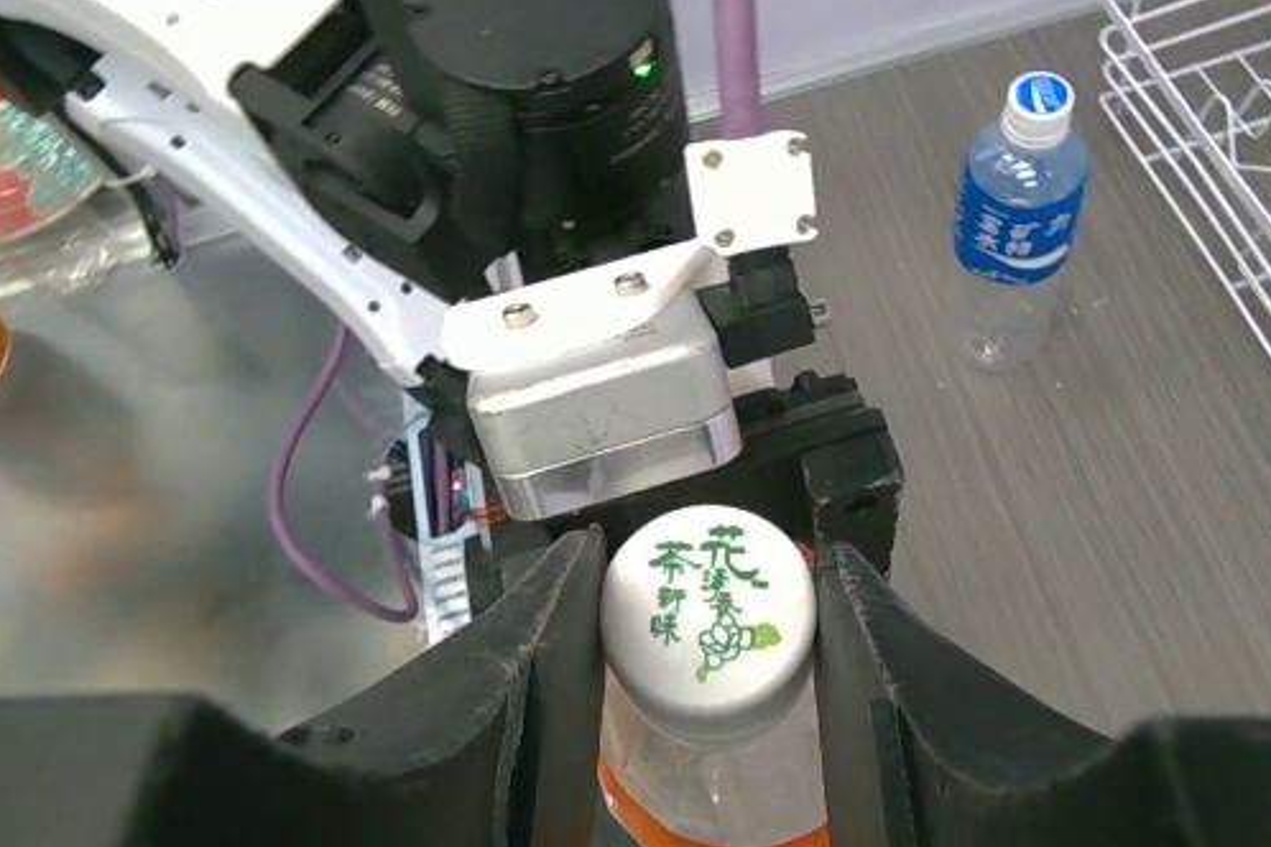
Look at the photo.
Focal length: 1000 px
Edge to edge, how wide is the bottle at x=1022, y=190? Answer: around 6.0 cm
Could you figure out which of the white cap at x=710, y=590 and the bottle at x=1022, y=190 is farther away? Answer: the bottle
